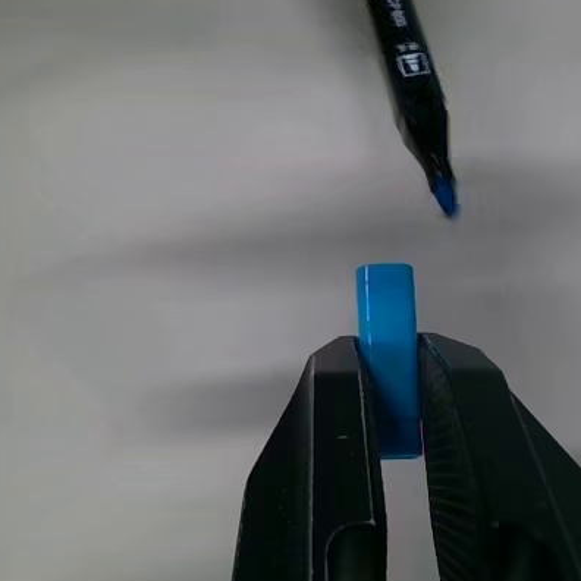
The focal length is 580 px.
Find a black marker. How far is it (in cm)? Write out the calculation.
Location: (420, 109)
Edge pixels: (392, 96), (438, 84)
Apparent size = √((438 - 392)² + (96 - 84)²) = 48 px
Physical size ≈ 1.6 cm
Depth = focal length · physical size / apparent size = 580 · 1.6 / 48 = 19.3 cm
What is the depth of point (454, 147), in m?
0.204
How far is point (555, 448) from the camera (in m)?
0.068
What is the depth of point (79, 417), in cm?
14.8
